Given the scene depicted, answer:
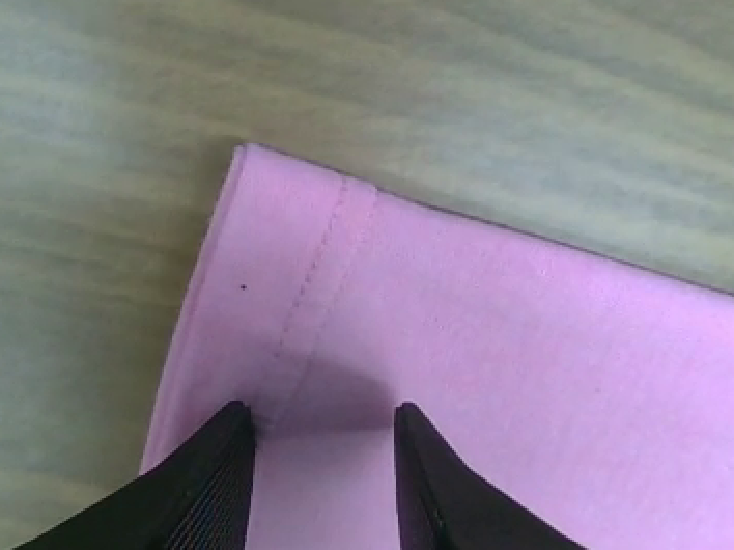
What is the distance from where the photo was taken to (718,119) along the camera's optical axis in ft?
0.527

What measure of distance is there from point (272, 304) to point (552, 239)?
0.056m

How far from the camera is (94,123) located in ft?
0.451

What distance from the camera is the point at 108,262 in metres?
0.143

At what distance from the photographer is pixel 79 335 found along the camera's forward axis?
145 millimetres

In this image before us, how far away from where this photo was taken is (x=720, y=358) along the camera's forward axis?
0.533 feet

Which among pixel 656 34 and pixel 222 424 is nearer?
pixel 222 424

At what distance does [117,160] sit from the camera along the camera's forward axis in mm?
140

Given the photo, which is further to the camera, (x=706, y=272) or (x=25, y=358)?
(x=706, y=272)

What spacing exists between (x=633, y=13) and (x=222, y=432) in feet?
0.345

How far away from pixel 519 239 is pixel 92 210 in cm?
7.7

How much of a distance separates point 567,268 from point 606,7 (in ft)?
0.157

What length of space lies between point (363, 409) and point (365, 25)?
7.0cm

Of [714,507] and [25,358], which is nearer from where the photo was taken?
[25,358]

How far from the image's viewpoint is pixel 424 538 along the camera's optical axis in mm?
84

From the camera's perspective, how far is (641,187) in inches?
6.32

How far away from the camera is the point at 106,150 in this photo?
5.47 inches

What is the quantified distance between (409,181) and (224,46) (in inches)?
1.58

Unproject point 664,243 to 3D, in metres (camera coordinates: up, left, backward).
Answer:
(0.006, -0.060, -0.164)

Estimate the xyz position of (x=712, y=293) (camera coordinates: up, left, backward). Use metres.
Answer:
(-0.004, -0.070, -0.165)

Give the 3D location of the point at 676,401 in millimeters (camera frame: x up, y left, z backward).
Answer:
(-26, -62, -163)
